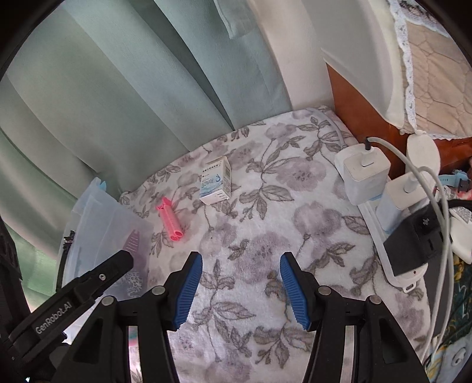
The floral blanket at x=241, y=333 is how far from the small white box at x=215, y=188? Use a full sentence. Taking depth into account, the small white box at x=215, y=188 and the floral blanket at x=241, y=333 are 0.210 m apart.
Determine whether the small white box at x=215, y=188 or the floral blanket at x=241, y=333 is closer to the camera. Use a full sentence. Out of the small white box at x=215, y=188 and the floral blanket at x=241, y=333, closest to the camera is the floral blanket.
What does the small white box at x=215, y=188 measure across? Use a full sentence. In reality, the small white box at x=215, y=188 is 0.052 m wide.
